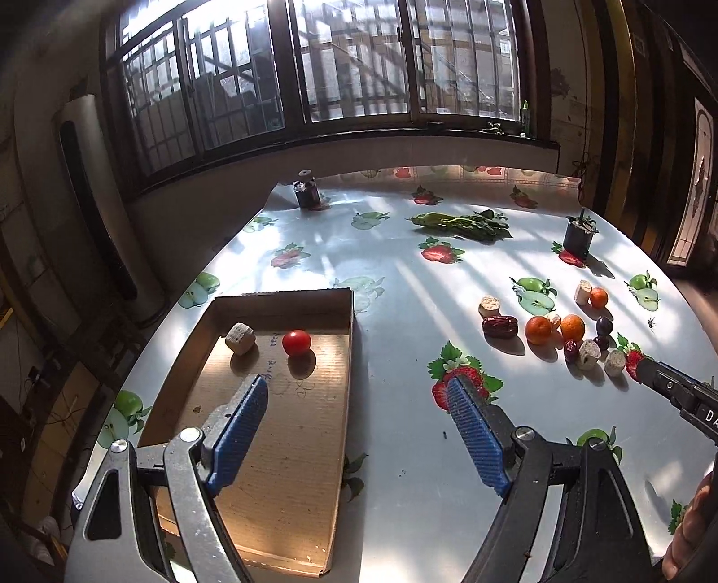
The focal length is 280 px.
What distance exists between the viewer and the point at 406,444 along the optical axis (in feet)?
0.716

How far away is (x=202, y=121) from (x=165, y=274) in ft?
3.812

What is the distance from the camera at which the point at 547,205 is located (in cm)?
57.7

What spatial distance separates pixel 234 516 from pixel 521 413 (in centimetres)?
28.3

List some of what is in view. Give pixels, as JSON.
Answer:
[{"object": "box", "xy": [345, 403]}]

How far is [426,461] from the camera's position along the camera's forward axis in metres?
0.203

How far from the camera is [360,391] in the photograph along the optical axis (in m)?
0.268

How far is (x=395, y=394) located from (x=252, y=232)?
19.43 inches

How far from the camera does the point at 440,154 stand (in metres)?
1.138

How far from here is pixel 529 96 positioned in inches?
35.40

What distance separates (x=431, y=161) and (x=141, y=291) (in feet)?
6.443

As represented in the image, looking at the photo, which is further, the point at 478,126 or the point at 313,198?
the point at 478,126

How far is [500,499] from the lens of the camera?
0.161 m

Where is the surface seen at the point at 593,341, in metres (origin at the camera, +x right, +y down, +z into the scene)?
(0.283, 0.048, 0.239)

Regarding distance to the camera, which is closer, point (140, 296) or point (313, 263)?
point (313, 263)

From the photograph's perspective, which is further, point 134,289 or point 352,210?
point 134,289

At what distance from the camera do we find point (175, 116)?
121.2 cm

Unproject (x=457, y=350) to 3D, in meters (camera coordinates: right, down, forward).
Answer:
(0.110, 0.053, 0.290)
